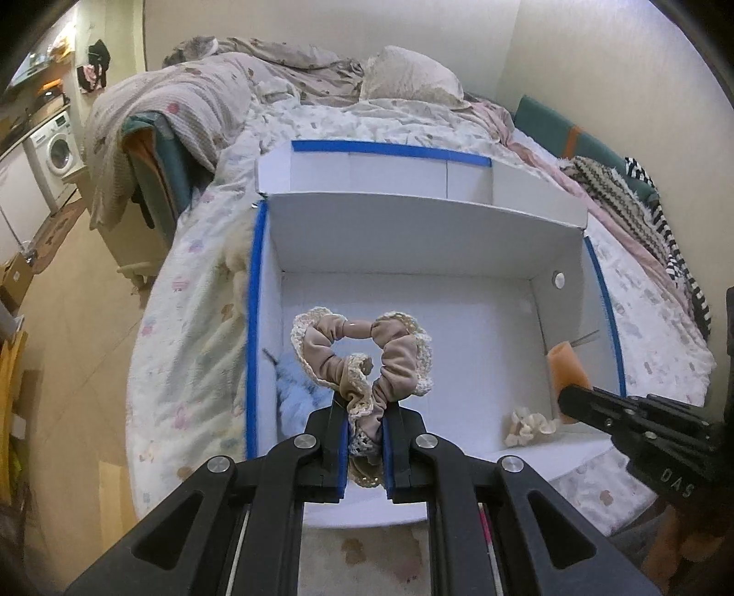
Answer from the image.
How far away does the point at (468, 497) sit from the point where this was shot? It's 54 millimetres away.
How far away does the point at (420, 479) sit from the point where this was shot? It's 66 millimetres away.
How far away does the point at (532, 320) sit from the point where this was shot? It's 326 millimetres away.
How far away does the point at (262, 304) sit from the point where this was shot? It's 188 millimetres away.
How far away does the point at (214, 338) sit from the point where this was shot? It's 293 millimetres away.
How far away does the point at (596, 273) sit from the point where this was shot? It's 227 millimetres away.
